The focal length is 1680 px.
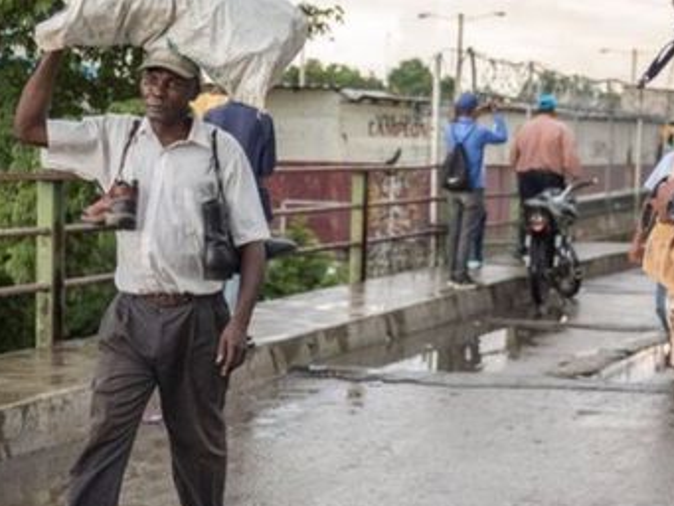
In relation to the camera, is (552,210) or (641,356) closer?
(641,356)

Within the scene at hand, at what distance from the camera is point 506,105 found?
27.2 m

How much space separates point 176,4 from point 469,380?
18.5ft

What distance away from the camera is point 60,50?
5.01 metres

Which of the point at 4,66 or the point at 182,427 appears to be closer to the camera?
the point at 182,427

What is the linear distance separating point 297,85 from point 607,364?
2814cm

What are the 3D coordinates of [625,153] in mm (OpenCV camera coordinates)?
(6165, -2132, 36252)

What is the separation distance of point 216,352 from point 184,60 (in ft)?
2.98

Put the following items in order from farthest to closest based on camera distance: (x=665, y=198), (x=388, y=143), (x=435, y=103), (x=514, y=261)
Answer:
(x=388, y=143) > (x=435, y=103) > (x=514, y=261) > (x=665, y=198)

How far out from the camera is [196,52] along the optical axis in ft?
16.4

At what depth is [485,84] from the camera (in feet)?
83.9

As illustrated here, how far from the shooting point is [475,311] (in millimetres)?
14528

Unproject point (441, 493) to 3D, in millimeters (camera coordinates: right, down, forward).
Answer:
(441, 1012, 7075)

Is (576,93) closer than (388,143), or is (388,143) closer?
(576,93)

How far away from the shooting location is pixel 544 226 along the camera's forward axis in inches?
600

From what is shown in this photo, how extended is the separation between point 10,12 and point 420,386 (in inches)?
365

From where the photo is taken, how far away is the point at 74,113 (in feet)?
63.1

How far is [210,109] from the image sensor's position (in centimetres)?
914

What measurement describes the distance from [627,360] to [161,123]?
23.1 ft

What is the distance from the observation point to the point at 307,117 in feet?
126

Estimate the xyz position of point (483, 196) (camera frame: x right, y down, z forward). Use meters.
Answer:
(1.29, -0.50, 14.93)

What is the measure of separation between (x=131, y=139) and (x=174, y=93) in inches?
9.3

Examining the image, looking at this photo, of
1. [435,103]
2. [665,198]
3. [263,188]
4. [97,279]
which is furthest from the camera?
[435,103]
